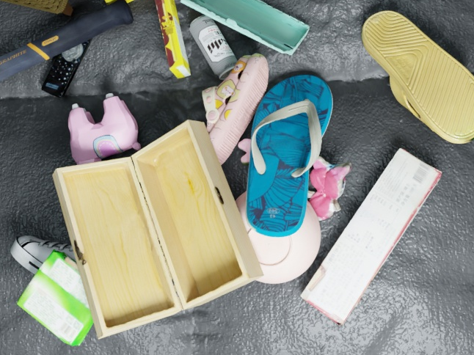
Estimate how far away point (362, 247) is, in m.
0.994
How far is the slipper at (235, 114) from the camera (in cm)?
107.0
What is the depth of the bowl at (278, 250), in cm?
100.0
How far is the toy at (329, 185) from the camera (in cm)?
104.0
